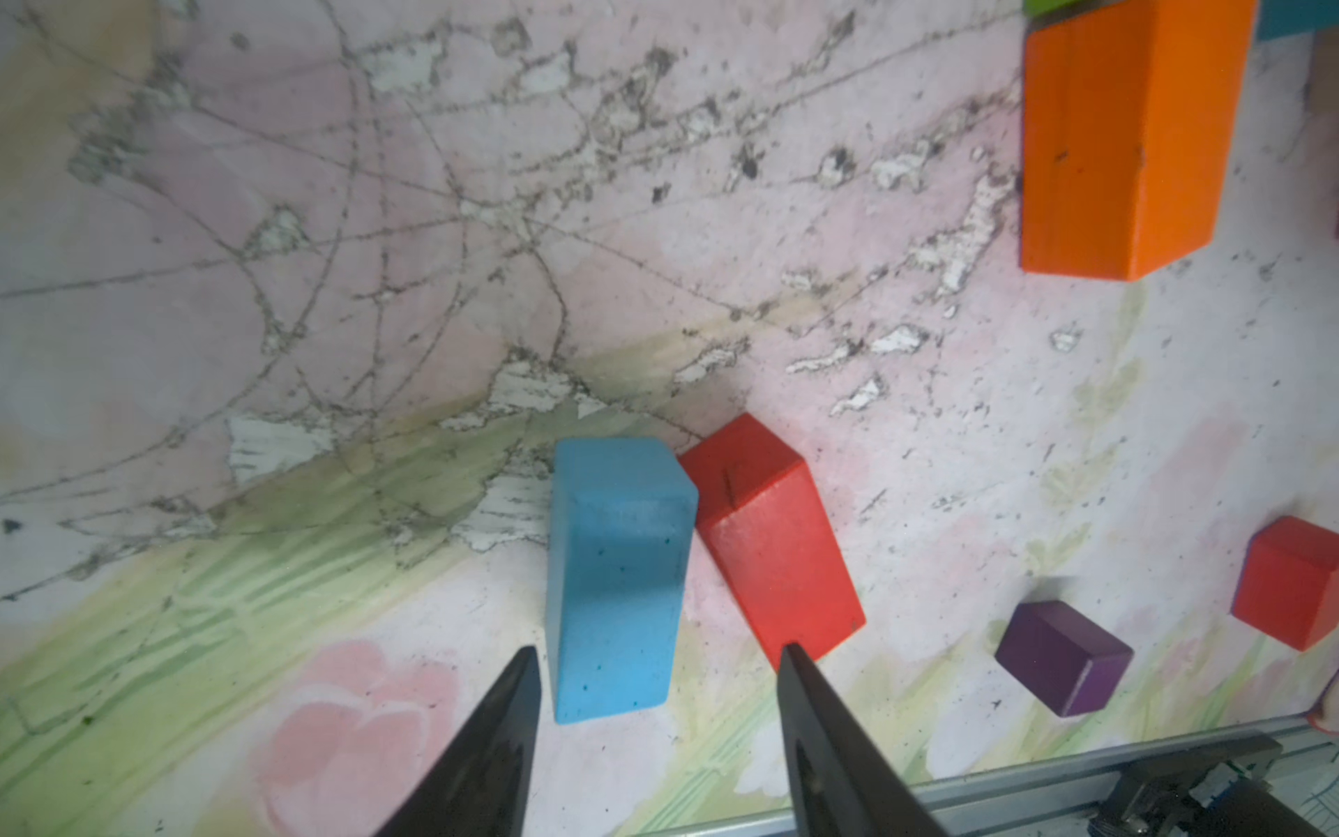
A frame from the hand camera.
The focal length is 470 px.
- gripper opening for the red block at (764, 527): 0.028 m
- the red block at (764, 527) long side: 0.064 m
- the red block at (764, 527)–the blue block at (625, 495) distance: 0.035 m
